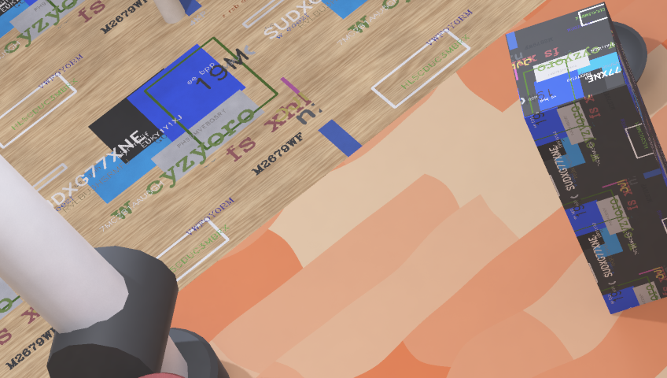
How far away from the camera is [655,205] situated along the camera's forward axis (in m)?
1.783

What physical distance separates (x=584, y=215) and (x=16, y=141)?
170.1 centimetres

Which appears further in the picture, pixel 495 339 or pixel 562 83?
pixel 495 339

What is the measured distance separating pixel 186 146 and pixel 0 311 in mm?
296

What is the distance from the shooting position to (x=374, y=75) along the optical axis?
3.252 m

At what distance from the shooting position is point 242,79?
3.323m

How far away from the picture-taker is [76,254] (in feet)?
5.908

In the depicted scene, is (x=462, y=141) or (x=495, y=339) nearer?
(x=495, y=339)

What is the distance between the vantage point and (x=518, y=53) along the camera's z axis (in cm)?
174.7

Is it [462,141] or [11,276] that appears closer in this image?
[11,276]

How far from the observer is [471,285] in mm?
1917

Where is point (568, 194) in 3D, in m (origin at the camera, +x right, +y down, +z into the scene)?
(0.150, 0.004, 1.767)

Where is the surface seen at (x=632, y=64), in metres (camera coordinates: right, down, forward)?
(0.216, -0.090, 1.988)

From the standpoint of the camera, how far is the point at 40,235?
177.6cm

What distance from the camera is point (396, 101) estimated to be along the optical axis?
3.214 meters

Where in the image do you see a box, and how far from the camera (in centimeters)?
(597,149), 173.9 centimeters

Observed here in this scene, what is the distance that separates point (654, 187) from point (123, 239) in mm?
1520

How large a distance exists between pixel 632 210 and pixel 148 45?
170.0cm
